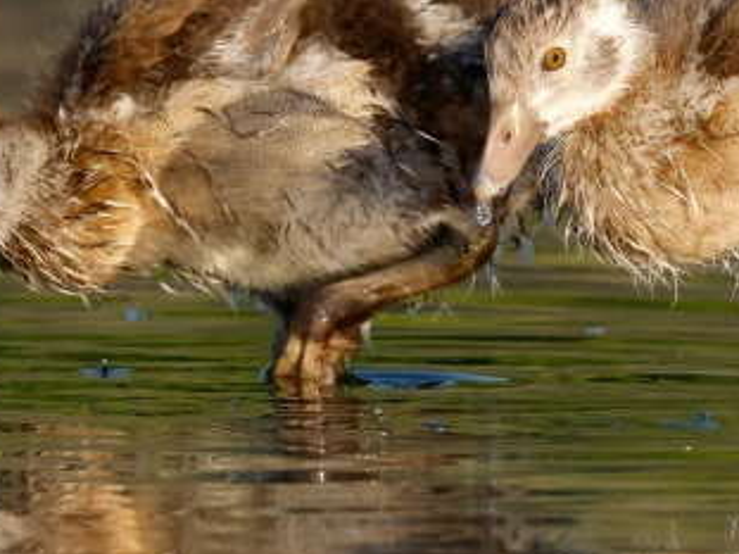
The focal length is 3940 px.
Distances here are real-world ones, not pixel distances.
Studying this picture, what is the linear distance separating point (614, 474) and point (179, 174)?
2441 mm

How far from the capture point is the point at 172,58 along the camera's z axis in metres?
11.8

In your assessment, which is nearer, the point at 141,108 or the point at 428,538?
the point at 428,538

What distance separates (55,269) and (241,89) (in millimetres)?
844

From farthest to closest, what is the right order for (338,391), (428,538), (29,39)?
(29,39), (338,391), (428,538)

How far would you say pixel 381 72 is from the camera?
11.8 metres

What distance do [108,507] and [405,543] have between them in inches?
34.1

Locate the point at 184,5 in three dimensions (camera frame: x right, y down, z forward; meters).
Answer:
(-0.56, -0.81, 11.85)

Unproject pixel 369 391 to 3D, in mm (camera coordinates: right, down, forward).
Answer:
(0, 335, 11620)

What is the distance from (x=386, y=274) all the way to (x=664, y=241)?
1.49m

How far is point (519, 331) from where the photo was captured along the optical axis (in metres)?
12.2

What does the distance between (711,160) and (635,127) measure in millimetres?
228

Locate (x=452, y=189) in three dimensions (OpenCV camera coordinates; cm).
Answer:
(25, -26, 1185)

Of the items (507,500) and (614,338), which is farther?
(614,338)

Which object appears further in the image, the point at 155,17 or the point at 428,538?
the point at 155,17

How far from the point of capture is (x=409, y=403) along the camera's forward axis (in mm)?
11288

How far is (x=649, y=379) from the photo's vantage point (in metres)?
11.3

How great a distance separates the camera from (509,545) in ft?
29.9

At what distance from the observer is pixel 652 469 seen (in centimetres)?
999

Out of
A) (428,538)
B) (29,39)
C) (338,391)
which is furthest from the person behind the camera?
(29,39)

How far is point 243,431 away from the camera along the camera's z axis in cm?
1072

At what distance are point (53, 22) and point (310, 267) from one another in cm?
760

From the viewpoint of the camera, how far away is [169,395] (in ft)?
37.1
